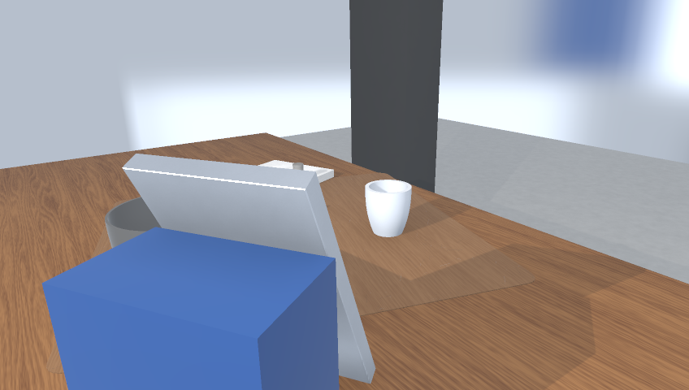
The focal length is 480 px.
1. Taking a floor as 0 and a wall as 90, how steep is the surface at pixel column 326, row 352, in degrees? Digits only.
90
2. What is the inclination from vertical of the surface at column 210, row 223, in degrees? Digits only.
26
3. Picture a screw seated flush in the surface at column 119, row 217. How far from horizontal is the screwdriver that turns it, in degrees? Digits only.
2
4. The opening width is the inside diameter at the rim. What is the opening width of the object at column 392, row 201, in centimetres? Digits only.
4.5
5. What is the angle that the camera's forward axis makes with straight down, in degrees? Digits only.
71
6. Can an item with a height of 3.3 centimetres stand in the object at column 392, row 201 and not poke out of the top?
yes
